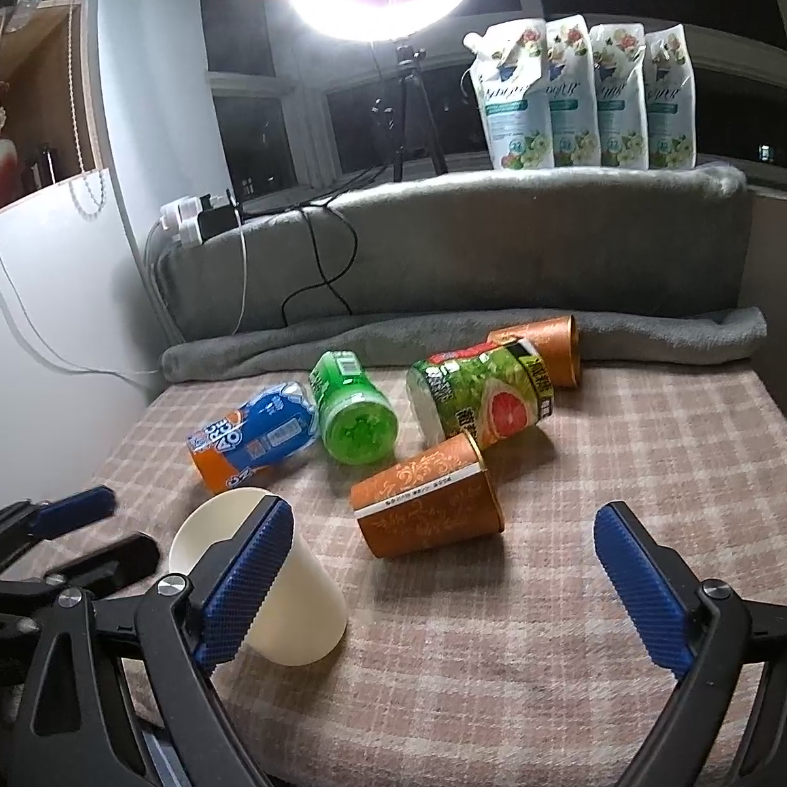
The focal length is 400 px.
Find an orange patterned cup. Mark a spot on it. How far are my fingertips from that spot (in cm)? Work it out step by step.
Where the fingertips would meet: pixel (443, 503), depth ≈ 12.9 cm
Orange patterned cup: pixel (429, 506), depth ≈ 22.7 cm
Forward = object depth − fingertip depth = 22.7 − 12.9 = 9.8 cm
Right of the fingertips ≈ -0.7 cm
Down from the fingertips ≈ 2.9 cm
Total distance = √(forward² + right² + down²) = √(9.8² + (-0.7)² + 2.9²) = 10.2 cm
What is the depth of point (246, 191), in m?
0.87
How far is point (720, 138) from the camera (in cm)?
79.6
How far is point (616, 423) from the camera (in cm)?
32.8
